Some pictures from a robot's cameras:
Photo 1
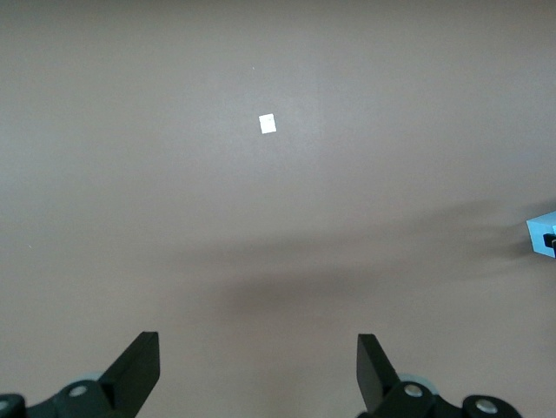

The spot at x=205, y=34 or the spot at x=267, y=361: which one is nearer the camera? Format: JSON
{"answer": "spot at x=205, y=34"}
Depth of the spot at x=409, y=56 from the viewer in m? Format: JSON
{"answer_m": 0.546}
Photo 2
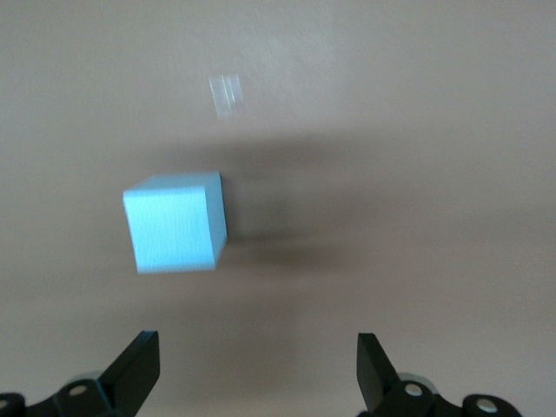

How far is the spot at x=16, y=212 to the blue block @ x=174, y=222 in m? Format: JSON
{"answer_m": 0.180}
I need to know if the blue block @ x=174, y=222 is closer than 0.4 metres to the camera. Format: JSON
{"answer": true}
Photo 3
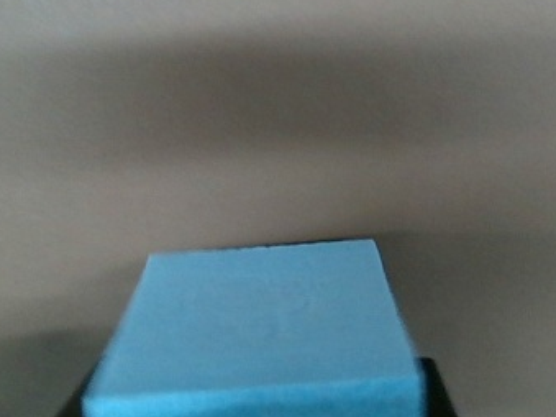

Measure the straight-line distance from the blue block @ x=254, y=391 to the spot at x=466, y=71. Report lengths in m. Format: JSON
{"answer_m": 0.092}
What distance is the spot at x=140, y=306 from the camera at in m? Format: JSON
{"answer_m": 0.146}
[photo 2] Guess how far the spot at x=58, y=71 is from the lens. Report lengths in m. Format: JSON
{"answer_m": 0.258}
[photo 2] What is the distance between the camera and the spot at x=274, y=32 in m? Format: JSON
{"answer_m": 0.251}
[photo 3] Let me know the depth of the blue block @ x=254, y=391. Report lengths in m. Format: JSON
{"answer_m": 0.120}
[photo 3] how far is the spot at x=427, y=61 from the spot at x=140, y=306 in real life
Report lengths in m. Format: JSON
{"answer_m": 0.089}
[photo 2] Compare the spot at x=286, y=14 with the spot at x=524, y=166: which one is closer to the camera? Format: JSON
{"answer": "spot at x=286, y=14"}
